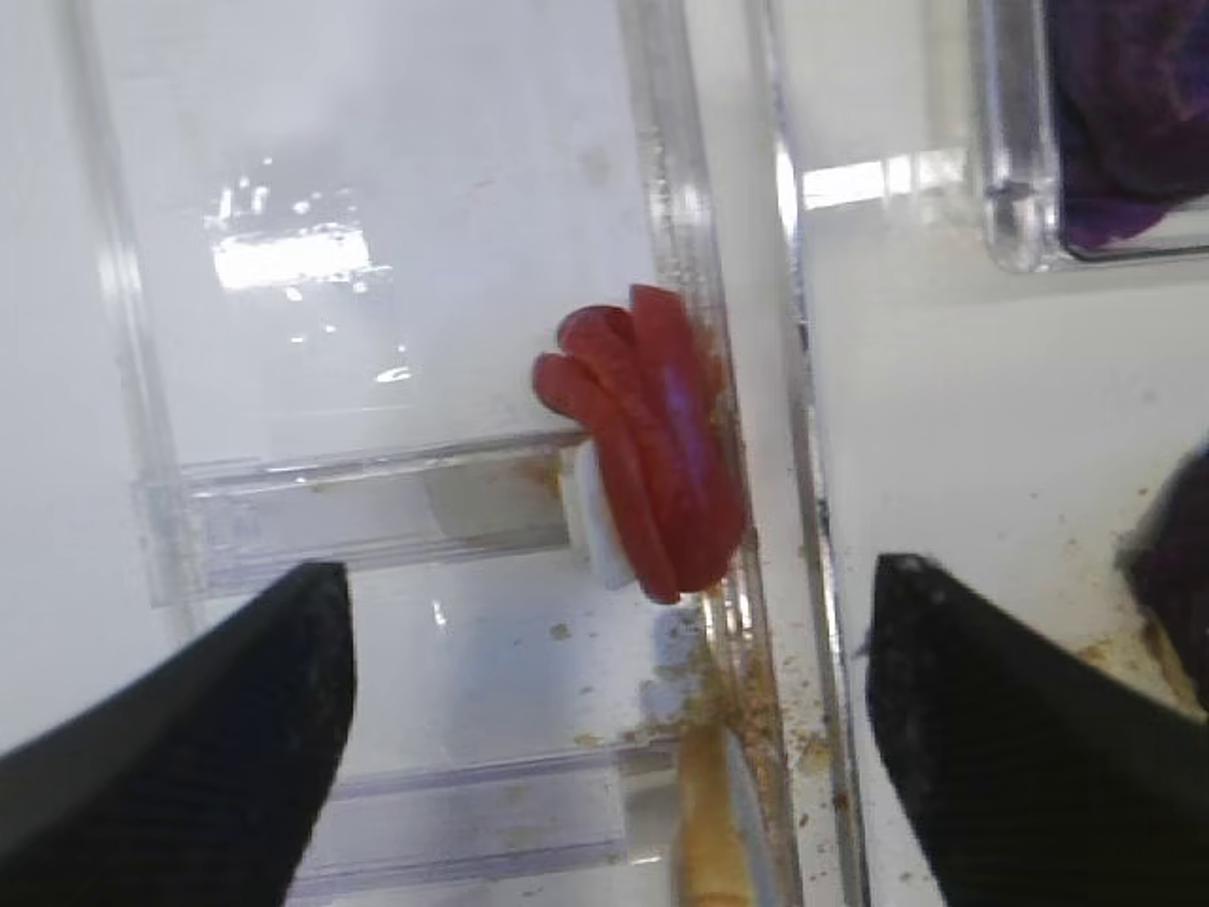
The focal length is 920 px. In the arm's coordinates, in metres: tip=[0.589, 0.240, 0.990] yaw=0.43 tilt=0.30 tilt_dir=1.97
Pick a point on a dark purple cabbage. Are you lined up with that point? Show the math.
Dark purple cabbage: pixel (1130, 57)
Where the gripper would land: (601, 491)
Offset right in the picture ~ 0.139 m
Offset up in the picture ~ 0.110 m
Picture right, in the arm's axes = (cos(yaw), sin(yaw)) = (cos(0.43), sin(0.43)) = (0.909, 0.417)
Picture up, in the arm's axes = (-sin(yaw), cos(yaw)) = (-0.417, 0.909)
Move = offset right * picture right + offset up * picture up = 0.139 * (0.909, 0.417) + 0.110 * (-0.417, 0.909) = (0.080, 0.158) m
New position = tip + move = (0.589, 0.240) + (0.080, 0.158) = (0.669, 0.398) m
Length of the move = sqrt(0.080**2 + 0.158**2) = 0.177 m
Lined up (within 0.02 m)? 0.177 >= 0.02, so no
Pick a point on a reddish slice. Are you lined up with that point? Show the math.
Reddish slice: pixel (563, 386)
Where the gripper would land: (601, 491)
Offset right in the picture ~ -0.009 m
Offset up in the picture ~ 0.025 m
Picture right, in the arm's axes = (cos(yaw), sin(yaw)) = (cos(0.43), sin(0.43)) = (0.909, 0.417)
Picture up, in the arm's axes = (-sin(yaw), cos(yaw)) = (-0.417, 0.909)
Move = offset right * picture right + offset up * picture up = -0.009 * (0.909, 0.417) + 0.025 * (-0.417, 0.909) = (-0.019, 0.019) m
New position = tip + move = (0.589, 0.240) + (-0.019, 0.019) = (0.570, 0.259) m
Length of the move = sqrt((-0.019)**2 + 0.019**2) = 0.027 m
Lined up (within 0.02 m)? 0.027 >= 0.02, so no
